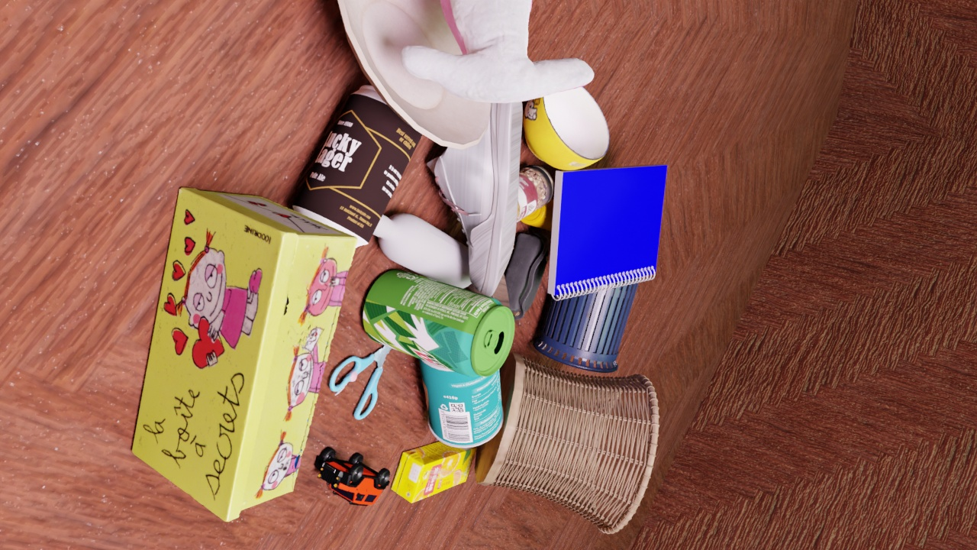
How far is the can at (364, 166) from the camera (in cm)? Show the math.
Endpoints: (372, 86), (303, 214)
True size: about 12.6 cm
Apparent size = sqrt((372 - 303)^2 + (214 - 86)^2) = 145 px
Focal length: about 700 px
Distance = focal length * true size / apparent size = 700 * 12.6 / 145 = 60.8 cm
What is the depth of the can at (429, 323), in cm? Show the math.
Endpoints: (363, 301), (511, 348)
True size: about 16.1 cm
Apparent size = sqrt((511 - 363)^2 + (348 - 301)^2) = 155 px
Distance = focal length * true size / apparent size = 700 * 16.1 / 155 = 72.7 cm
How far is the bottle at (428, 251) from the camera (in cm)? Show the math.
Endpoints: (373, 233), (471, 282)
True size: about 11.6 cm
Apparent size = sqrt((471 - 373)^2 + (282 - 233)^2) = 110 px
Distance = focal length * true size / apparent size = 700 * 11.6 / 110 = 73.8 cm
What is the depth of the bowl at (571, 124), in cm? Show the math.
Endpoints: (523, 129), (609, 129)
True size: about 10.7 cm
Apparent size = 609 - 523 = 86 px
Distance = focal length * true size / apparent size = 700 * 10.7 / 86 = 87.1 cm
